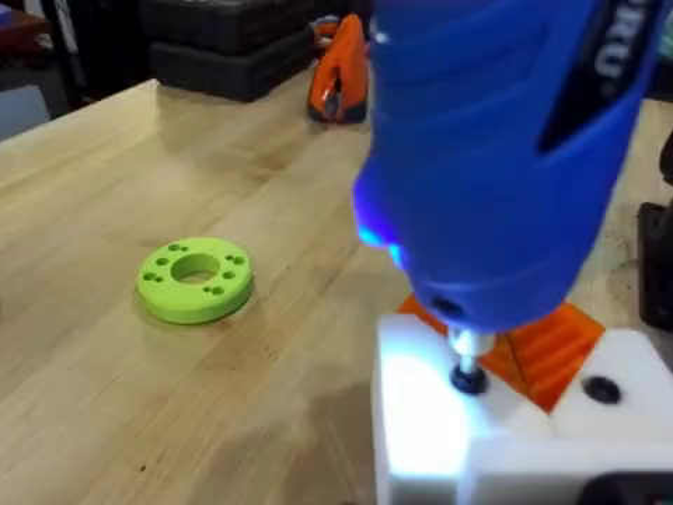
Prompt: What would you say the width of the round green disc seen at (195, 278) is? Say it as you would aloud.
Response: eighty-six millimetres

